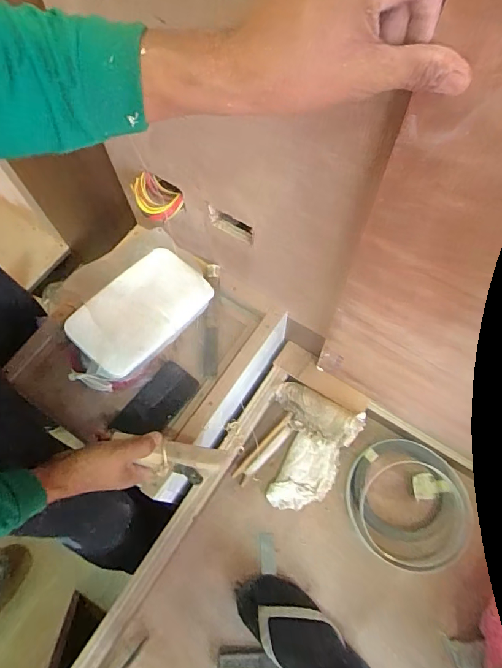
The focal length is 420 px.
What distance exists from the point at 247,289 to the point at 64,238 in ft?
2.697

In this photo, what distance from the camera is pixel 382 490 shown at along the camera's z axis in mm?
793

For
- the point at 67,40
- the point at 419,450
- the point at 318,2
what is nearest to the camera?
the point at 318,2

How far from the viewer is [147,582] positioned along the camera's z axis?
0.717 metres

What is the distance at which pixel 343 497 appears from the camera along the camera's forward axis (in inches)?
31.22

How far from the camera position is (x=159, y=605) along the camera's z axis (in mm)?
734

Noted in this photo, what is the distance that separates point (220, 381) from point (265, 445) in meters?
0.173

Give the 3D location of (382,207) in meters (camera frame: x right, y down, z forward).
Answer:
(0.128, -0.123, 0.409)

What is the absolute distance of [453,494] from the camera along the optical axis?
2.541 ft

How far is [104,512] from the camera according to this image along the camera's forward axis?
2.137 ft

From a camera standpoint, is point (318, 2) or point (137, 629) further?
point (137, 629)

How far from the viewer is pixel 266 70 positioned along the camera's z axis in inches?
10.24

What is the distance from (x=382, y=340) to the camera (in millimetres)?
612

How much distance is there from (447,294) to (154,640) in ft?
2.400

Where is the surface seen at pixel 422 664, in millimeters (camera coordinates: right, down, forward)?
(284, 547, 696)

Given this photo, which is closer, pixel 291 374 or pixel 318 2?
pixel 318 2

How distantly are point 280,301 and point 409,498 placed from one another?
44.2 centimetres

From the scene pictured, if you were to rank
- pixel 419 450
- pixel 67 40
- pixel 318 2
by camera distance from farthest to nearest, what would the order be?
pixel 419 450 > pixel 67 40 > pixel 318 2

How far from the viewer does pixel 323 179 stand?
0.440 metres

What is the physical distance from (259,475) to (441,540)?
0.340m

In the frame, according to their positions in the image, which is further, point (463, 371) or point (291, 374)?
point (291, 374)

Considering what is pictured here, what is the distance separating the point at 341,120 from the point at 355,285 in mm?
214

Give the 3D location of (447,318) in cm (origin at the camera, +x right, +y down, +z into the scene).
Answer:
(22.7, -1.7, 48.7)
